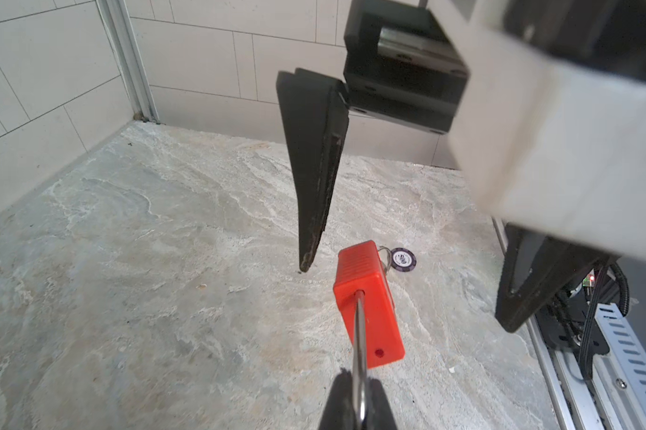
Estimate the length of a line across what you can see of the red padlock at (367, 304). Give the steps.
Actual size ≈ 2.1 cm
Opposite edges: (341, 313), (392, 297)
Size in pixels = sqrt((392 - 341)^2 + (313 - 297)^2) = 53 px
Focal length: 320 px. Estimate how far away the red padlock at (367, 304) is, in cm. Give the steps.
Depth = focal length * actual size / size in pixels = 320 * 2.1 / 53 = 12.7 cm
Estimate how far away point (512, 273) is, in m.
0.14
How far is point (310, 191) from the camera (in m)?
0.12
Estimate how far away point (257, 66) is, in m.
0.64
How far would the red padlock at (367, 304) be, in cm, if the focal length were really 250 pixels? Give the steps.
Depth = focal length * actual size / size in pixels = 250 * 2.1 / 53 = 9.9 cm
